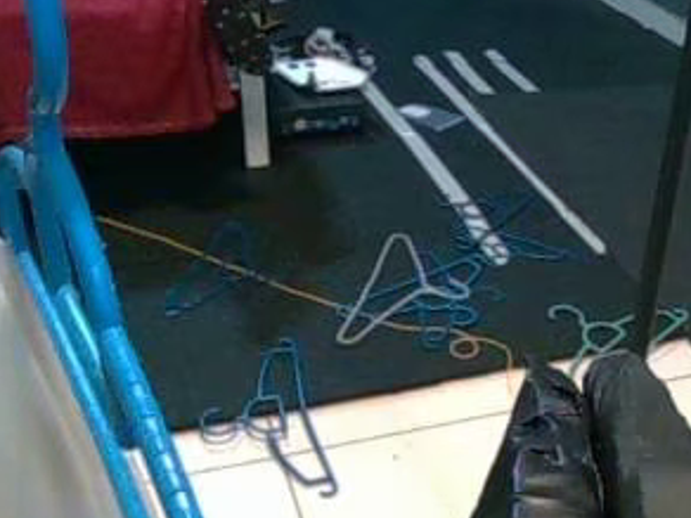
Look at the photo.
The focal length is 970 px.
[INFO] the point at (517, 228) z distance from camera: 173.9 cm
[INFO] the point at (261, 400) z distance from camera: 134.7 cm
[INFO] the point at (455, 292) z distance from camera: 156.4 cm
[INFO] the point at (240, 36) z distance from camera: 158.0 cm
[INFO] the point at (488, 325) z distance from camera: 149.3 cm
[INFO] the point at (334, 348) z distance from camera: 144.6 cm
